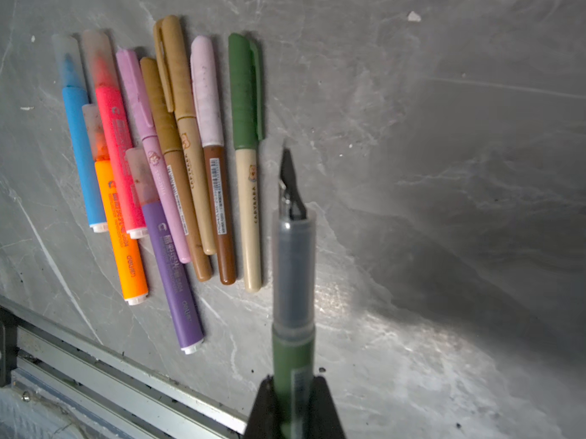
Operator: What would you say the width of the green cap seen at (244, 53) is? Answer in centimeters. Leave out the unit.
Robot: 1.7
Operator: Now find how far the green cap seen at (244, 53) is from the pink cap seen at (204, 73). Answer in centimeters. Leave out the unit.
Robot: 2.7
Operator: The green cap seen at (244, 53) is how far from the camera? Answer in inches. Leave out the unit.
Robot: 6.2
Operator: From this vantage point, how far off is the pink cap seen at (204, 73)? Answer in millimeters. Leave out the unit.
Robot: 166
